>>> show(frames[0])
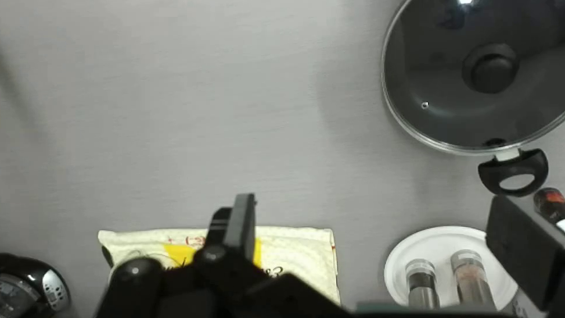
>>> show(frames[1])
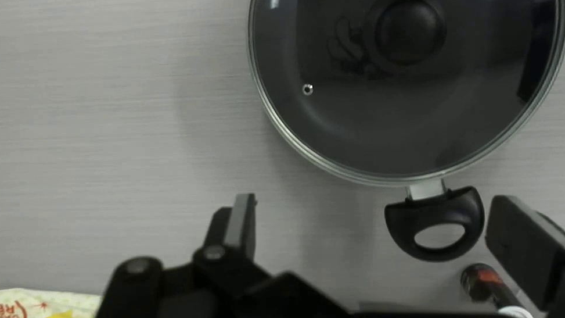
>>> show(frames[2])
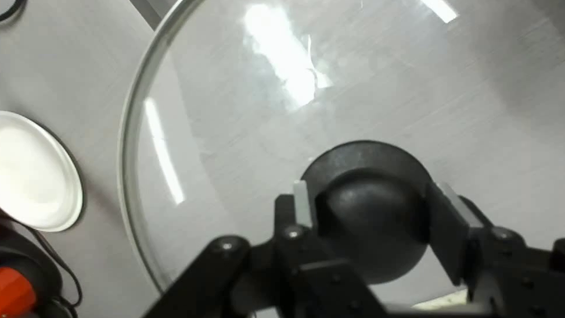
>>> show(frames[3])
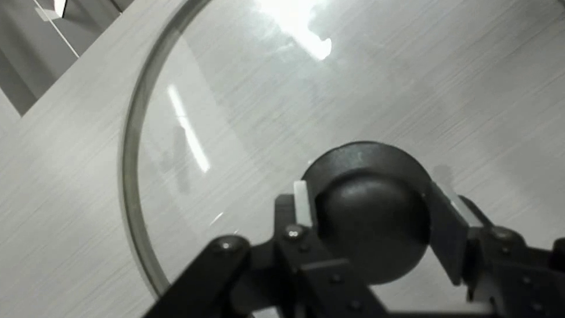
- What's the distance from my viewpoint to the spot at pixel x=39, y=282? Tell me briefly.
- 43.7 centimetres.
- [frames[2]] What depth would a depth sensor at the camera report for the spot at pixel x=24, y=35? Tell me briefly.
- 66.7 centimetres or so.
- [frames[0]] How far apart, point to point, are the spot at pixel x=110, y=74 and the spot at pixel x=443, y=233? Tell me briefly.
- Estimated: 65.9 centimetres.
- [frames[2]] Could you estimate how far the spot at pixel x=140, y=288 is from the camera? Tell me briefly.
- Roughly 83.3 centimetres.
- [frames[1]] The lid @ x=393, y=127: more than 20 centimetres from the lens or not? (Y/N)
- Y
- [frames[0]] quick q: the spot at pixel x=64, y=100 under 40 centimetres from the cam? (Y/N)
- N
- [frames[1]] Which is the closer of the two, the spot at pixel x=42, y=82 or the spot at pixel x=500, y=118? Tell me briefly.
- Closer: the spot at pixel x=500, y=118
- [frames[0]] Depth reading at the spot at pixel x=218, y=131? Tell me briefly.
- Looks like 77.6 centimetres.
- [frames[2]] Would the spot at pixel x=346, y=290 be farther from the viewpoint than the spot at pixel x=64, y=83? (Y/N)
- N
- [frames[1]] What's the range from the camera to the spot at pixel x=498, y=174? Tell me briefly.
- That's 45.8 centimetres.
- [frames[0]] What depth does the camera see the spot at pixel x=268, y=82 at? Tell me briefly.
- I'd estimate 70.8 centimetres.
